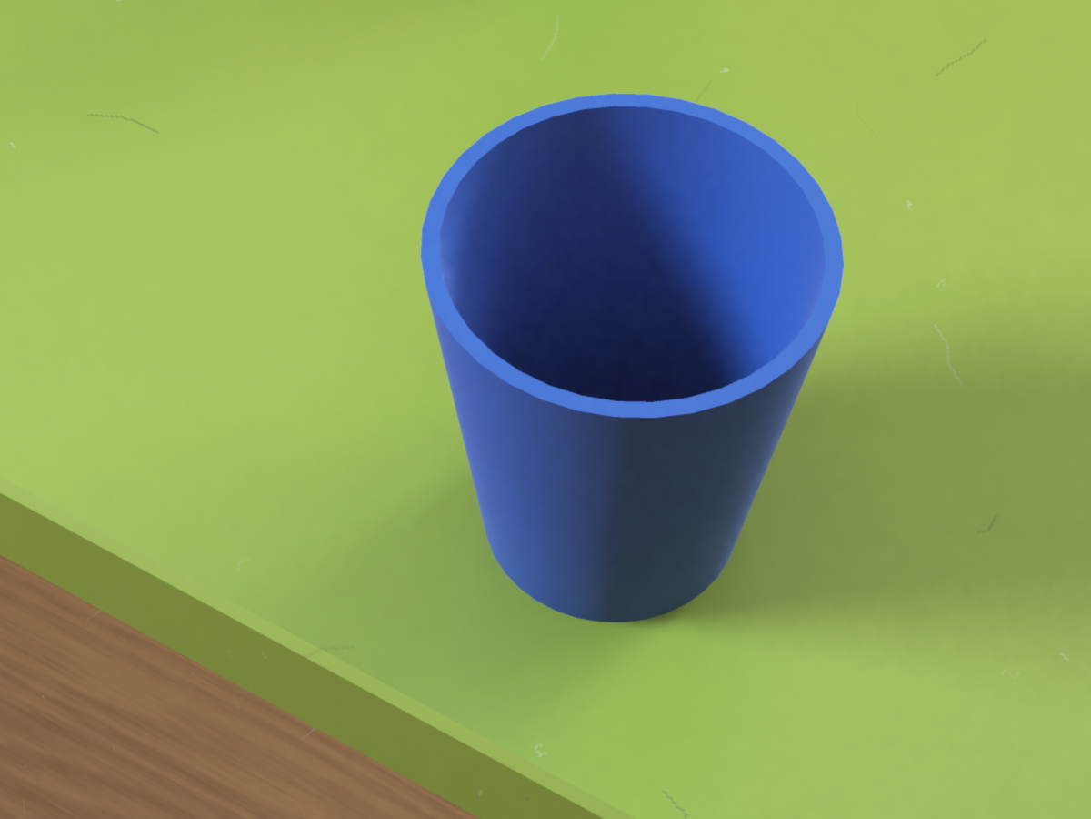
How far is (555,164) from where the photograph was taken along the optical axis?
1.336 feet

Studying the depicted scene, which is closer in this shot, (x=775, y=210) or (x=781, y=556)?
(x=775, y=210)

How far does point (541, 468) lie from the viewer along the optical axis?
38.5 cm

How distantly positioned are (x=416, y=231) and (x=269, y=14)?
0.07 metres

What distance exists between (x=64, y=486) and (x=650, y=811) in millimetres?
128

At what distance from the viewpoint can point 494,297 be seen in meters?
0.42

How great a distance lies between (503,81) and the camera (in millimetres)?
512

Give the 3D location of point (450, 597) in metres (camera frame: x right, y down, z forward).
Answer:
(-0.018, 0.035, 0.434)

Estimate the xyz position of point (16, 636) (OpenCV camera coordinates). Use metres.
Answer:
(-0.341, 0.146, 1.515)

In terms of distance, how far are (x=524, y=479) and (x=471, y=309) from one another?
0.04m

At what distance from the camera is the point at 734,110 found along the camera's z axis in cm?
50.8

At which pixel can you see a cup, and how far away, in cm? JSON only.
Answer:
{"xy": [625, 308], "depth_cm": 43.5}

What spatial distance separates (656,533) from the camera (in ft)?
1.31

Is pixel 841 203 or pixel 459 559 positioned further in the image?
pixel 841 203

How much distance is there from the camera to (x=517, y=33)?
52.1 centimetres

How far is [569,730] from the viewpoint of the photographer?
16.45 inches

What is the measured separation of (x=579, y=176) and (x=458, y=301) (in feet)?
0.11
